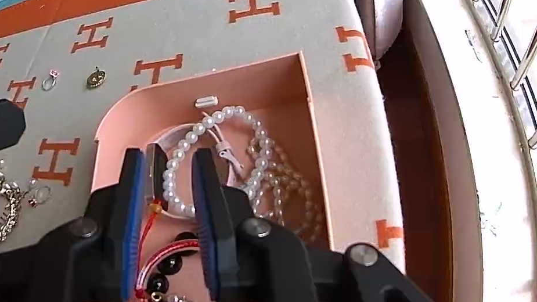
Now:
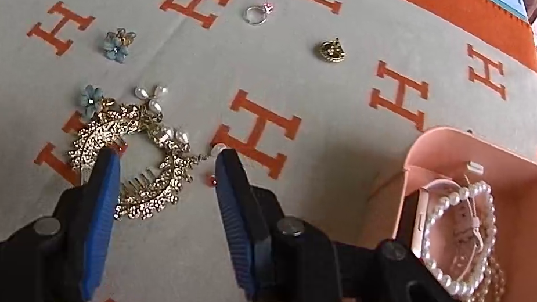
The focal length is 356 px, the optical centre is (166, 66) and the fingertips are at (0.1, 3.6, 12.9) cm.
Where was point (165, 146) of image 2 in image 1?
[6, 195]
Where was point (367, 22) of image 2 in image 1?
[127, 37]
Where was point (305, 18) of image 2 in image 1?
[82, 64]
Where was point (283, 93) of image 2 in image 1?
[67, 127]
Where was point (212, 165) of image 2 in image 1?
[32, 194]
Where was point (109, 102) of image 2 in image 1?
out of view
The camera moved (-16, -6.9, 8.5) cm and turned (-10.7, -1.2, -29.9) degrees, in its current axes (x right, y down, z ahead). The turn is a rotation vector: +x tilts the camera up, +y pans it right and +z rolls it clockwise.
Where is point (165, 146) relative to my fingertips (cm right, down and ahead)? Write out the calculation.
Match in image 1: (6, 195)
Lens distortion: too large to triangulate
Depth ≈ 20.6 cm
Right of the camera = (x - centre x) × depth / focal length = (165 - 166) × 20.6 / 356 = -0.1 cm
Down from the camera = (y - centre y) × depth / focal length = (146 - 66) × 20.6 / 356 = 4.6 cm
Offset = (right, down, depth) - fingertips = (-0.1, 4.6, 20.6) - (0.1, 3.6, 12.9) = (-0.2, 1.0, 7.7) cm
Would closing now pinch that exact spot? no
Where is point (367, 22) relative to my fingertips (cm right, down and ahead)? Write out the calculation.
Match in image 1: (127, 37)
Lens distortion: too large to triangulate
Depth ≈ 25.6 cm
Right of the camera ≈ 16.4 cm
Down from the camera ≈ -3.6 cm
Offset = (right, down, depth) - fingertips = (16.4, -3.6, 25.6) - (0.1, 3.6, 12.9) = (16.3, -7.2, 12.7) cm
Would closing now pinch that exact spot? no
